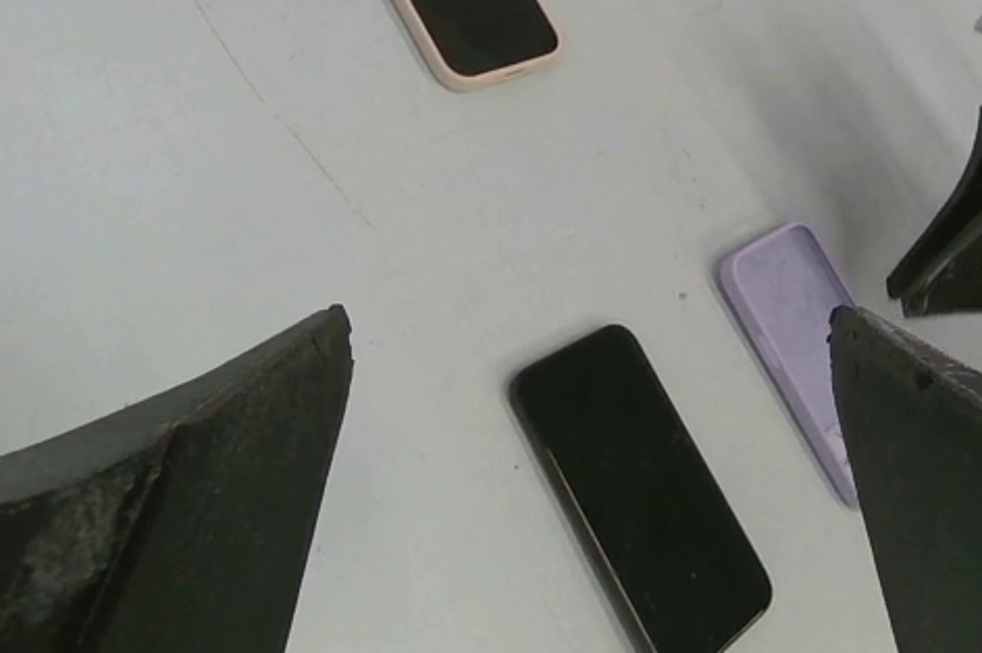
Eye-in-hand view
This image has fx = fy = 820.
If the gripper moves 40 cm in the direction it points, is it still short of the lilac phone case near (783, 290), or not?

Nope

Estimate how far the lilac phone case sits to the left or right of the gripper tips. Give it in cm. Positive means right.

10.6

